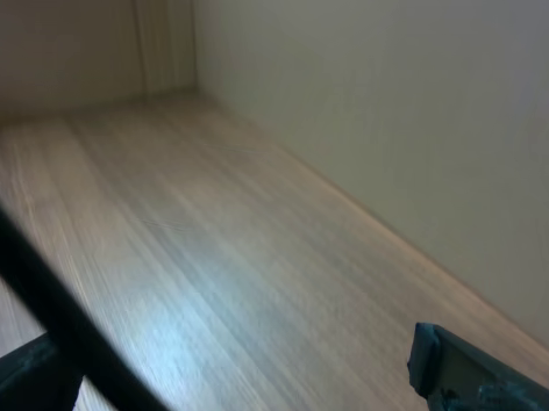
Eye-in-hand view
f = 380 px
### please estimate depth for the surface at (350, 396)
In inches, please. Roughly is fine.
12 in.

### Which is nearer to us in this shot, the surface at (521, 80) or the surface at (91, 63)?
The surface at (521, 80) is closest.

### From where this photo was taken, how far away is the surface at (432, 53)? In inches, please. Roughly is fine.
14 in, roughly.

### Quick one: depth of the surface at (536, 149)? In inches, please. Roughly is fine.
The depth is 13 in.

